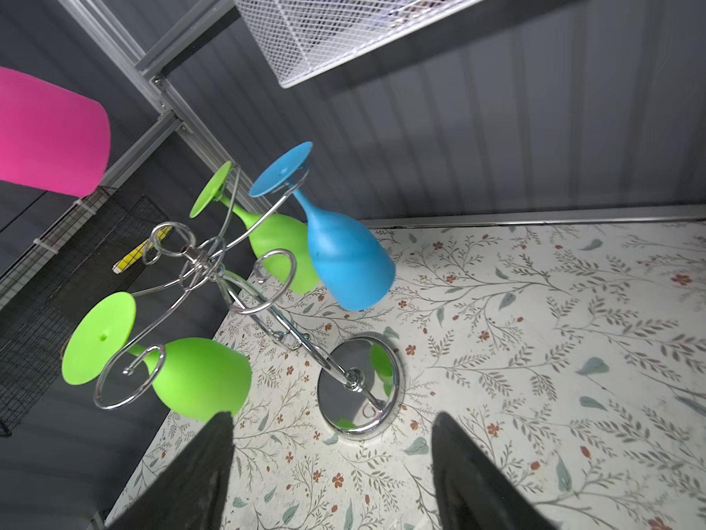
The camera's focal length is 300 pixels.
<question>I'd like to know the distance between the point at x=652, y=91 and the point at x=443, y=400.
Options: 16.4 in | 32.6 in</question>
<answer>16.4 in</answer>
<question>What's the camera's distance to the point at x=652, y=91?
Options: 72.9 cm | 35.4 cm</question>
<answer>35.4 cm</answer>
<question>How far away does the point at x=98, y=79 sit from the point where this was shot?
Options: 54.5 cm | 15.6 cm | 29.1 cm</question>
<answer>54.5 cm</answer>
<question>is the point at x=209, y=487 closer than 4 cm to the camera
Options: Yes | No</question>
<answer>No</answer>
